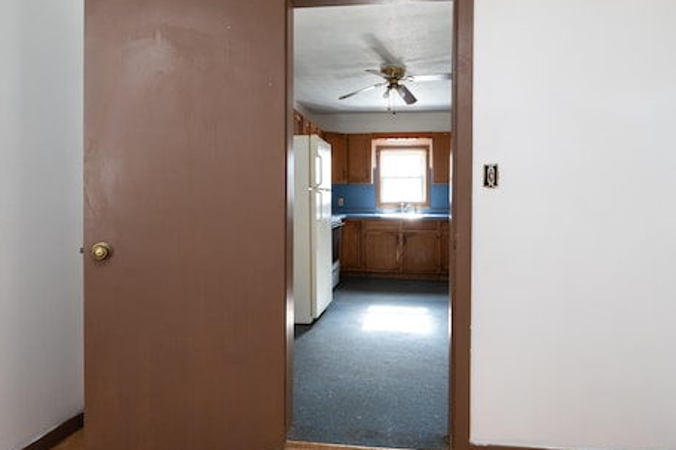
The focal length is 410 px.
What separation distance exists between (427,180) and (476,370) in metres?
4.78

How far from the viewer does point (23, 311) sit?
177 cm

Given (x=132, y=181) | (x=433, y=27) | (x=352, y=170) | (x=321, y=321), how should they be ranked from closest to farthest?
(x=132, y=181)
(x=433, y=27)
(x=321, y=321)
(x=352, y=170)

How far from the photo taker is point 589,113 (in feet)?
5.46

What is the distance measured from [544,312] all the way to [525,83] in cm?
96

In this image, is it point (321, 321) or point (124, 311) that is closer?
point (124, 311)

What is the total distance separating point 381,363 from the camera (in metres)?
2.89

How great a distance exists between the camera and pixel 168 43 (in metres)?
1.60

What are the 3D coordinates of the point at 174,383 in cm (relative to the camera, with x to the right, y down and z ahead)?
(-65, 63, 168)

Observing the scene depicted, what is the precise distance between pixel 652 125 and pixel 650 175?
21 cm

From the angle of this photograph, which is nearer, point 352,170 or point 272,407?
point 272,407

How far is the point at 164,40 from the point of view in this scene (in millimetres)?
1593

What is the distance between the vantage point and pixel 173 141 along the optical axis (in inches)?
64.1

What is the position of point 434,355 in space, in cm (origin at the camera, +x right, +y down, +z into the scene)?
(71, 95, 300)

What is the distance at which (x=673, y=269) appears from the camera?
165 cm

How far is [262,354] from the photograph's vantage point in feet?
5.80

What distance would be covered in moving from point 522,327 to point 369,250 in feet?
13.9

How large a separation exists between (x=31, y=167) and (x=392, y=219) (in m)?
4.56

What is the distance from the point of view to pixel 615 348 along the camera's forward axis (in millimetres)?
1686

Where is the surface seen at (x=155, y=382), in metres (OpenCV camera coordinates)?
(-0.71, 0.62, 1.66)

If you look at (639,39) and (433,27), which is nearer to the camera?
(639,39)

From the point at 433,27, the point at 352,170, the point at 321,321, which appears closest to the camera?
the point at 433,27

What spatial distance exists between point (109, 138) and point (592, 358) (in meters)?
2.12
